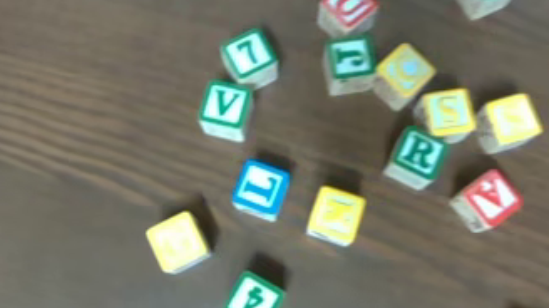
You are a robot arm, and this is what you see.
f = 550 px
The width of the yellow cube at x=176, y=238 is 32 millimeters.
The width of the red-faced cube at x=486, y=203 is 38 millimeters.
